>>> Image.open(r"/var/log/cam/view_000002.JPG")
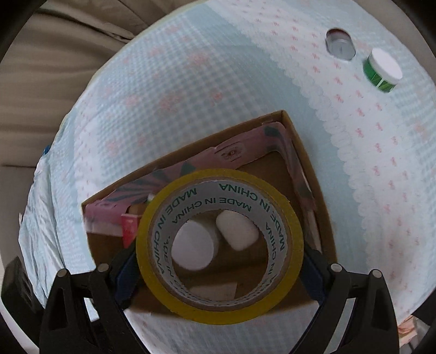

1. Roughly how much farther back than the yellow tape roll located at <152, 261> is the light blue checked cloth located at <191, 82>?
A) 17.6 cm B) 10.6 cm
A
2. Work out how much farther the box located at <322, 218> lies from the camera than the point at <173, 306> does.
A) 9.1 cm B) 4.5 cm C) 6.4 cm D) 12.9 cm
B
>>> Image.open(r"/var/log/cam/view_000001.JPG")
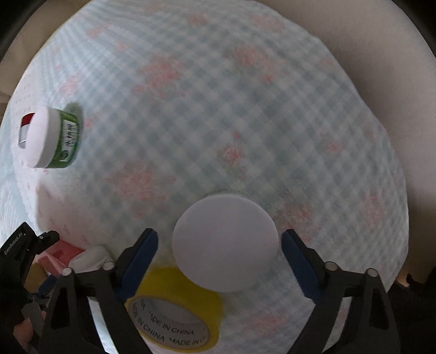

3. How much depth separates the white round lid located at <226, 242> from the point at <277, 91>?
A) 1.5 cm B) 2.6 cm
B
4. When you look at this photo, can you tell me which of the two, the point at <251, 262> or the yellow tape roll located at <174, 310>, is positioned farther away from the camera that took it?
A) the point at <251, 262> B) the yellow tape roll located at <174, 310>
B
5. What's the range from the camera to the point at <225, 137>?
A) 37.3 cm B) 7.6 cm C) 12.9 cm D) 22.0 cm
C
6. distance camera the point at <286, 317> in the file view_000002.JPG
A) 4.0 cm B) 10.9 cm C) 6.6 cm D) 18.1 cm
D
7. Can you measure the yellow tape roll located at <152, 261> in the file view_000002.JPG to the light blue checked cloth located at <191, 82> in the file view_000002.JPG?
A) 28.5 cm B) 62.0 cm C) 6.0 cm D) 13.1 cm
A
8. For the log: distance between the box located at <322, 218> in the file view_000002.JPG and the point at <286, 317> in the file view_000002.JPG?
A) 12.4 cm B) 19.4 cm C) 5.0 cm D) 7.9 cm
B
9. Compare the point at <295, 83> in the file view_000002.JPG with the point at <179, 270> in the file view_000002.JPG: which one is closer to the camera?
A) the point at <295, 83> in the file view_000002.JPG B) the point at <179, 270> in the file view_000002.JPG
A
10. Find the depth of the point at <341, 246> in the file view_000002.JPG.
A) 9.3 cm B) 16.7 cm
B
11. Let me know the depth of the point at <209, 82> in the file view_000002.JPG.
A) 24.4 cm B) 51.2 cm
A
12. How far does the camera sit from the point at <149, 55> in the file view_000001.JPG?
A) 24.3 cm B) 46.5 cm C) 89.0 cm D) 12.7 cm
D
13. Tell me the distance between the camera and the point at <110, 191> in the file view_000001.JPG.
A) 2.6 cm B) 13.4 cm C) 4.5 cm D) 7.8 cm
B
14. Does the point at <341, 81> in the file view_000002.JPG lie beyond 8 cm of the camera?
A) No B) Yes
B
